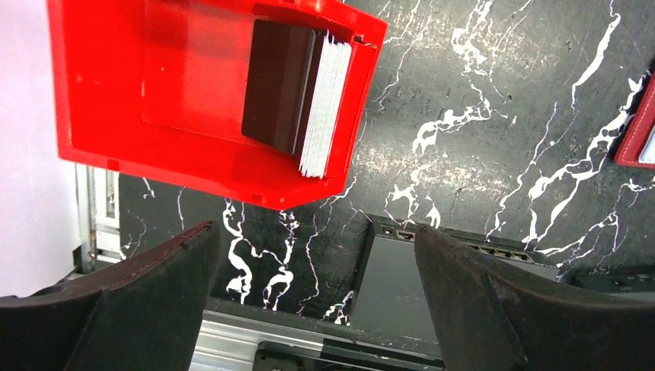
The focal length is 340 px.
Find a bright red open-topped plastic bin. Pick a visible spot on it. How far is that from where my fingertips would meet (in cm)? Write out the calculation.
Where the fingertips would meet: pixel (315, 228), depth: about 14.9 cm
Bright red open-topped plastic bin: pixel (151, 56), depth: about 24.9 cm
Ahead = object depth - fingertip depth = 24.9 - 14.9 = 10.0 cm
Right of the fingertips: about -12.6 cm
Down from the fingertips: about -11.7 cm
Distance = sqrt(ahead^2 + right^2 + down^2) = sqrt(10.0^2 + (-12.6)^2 + (-11.7)^2) = 19.9 cm
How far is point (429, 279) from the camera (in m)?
0.130
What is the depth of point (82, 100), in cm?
19.8
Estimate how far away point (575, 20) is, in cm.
22.7
